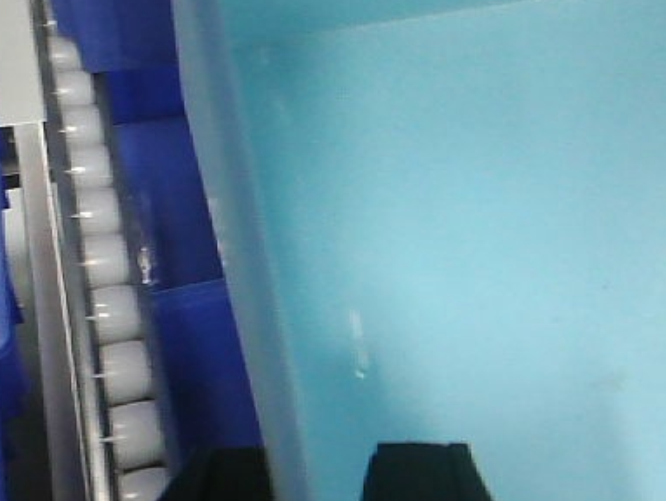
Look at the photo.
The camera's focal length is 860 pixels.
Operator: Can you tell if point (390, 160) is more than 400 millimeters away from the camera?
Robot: No.
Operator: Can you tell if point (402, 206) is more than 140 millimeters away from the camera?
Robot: Yes.
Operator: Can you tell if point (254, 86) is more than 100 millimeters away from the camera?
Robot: Yes.
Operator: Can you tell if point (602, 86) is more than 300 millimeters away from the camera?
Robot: No.
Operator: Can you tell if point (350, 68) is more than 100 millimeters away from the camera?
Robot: Yes.
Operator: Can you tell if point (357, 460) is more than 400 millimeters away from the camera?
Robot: No.
